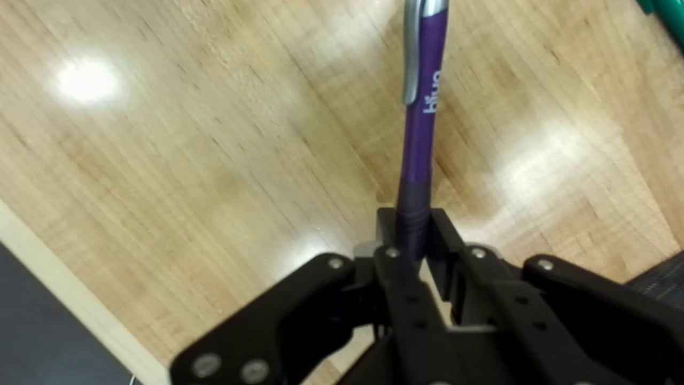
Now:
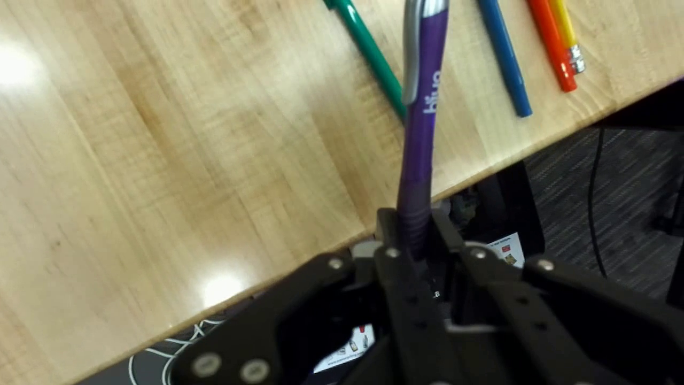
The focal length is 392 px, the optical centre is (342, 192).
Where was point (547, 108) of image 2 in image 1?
out of view
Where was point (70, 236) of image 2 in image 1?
hidden
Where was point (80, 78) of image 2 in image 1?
[378, 138]
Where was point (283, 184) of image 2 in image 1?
[587, 212]
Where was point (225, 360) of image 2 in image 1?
on the gripper
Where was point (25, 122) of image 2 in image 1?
[329, 189]
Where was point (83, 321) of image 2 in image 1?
hidden
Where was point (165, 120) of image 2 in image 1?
[463, 165]
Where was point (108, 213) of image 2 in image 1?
hidden
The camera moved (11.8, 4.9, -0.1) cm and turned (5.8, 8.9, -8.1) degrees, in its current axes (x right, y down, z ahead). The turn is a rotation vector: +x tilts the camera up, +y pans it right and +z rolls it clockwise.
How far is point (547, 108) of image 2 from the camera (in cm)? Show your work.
Same point in image 1: out of view, so can't triangulate
Depth by eye ≈ 22.2 cm
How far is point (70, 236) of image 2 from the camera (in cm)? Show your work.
Same point in image 1: hidden, so can't triangulate
Depth by eye ≈ 20.3 cm
